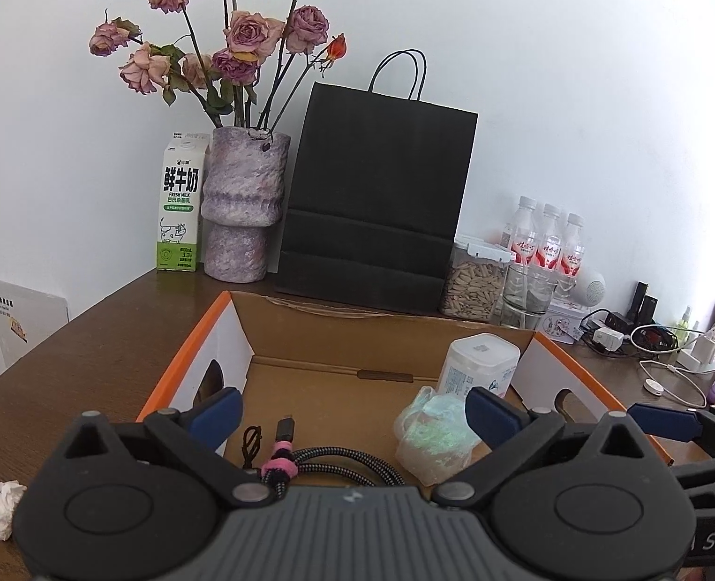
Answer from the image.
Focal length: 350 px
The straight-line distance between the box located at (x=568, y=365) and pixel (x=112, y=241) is 32 in.
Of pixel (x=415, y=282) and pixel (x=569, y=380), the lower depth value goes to pixel (x=569, y=380).
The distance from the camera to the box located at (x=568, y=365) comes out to 11 in.
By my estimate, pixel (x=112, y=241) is 24 in from the camera.
